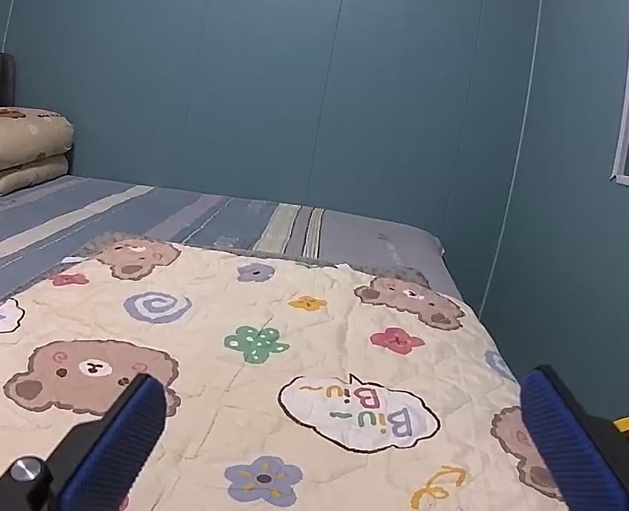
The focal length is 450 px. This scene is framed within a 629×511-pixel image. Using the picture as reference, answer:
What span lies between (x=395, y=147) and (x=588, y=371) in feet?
3.94

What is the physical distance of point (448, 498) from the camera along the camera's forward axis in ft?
1.25

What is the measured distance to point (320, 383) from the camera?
0.58 meters

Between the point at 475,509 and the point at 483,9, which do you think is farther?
the point at 483,9

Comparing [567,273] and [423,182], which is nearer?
[567,273]

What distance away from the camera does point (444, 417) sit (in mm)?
516

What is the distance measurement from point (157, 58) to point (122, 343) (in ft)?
5.44

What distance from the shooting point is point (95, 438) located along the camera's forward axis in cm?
8.6

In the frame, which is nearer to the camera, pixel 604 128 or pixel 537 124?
pixel 604 128

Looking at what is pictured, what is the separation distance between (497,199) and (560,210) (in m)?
0.54

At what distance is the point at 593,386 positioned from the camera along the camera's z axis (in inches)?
36.22

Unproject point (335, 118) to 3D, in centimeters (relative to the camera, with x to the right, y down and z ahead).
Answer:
(8.5, -57.8, 181.5)

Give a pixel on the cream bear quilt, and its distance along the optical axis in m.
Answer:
[269, 410], 0.514 m

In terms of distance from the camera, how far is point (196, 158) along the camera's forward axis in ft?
6.33

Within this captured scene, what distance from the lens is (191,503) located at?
1.160 ft

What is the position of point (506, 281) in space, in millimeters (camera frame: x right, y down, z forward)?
(785, 110, 1704)

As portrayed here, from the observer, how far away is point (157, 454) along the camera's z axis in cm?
41.0

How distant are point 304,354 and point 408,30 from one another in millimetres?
1557
